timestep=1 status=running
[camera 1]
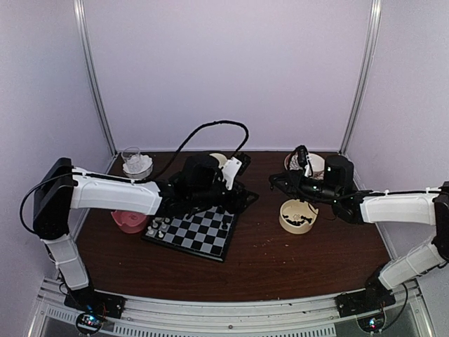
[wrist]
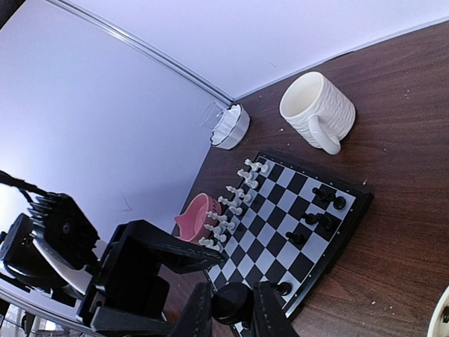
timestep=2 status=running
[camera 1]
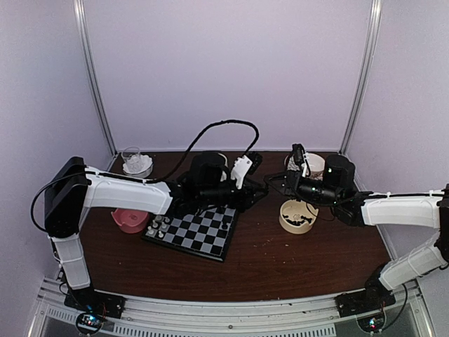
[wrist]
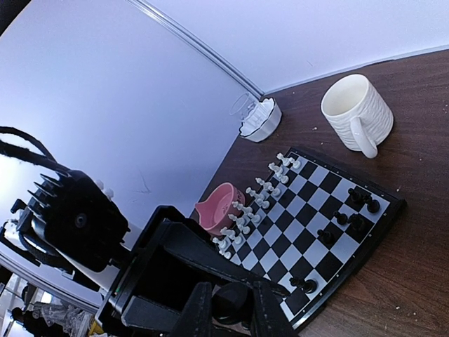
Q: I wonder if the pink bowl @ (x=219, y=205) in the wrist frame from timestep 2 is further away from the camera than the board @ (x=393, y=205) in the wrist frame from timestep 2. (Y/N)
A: Y.
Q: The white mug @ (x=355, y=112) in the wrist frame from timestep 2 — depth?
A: 293 mm.
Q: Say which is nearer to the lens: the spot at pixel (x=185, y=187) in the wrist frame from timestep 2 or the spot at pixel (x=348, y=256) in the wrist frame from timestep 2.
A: The spot at pixel (x=348, y=256) in the wrist frame from timestep 2.
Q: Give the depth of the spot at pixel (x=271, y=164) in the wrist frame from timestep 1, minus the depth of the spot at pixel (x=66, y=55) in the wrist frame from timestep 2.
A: -149 mm.
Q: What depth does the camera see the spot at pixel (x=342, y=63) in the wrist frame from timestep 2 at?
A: 510 mm.
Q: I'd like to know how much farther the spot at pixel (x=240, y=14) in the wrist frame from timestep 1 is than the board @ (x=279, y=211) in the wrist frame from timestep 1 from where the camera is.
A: 118 mm.
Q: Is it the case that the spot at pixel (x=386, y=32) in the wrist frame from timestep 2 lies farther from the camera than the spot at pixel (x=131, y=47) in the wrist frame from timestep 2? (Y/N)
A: N.
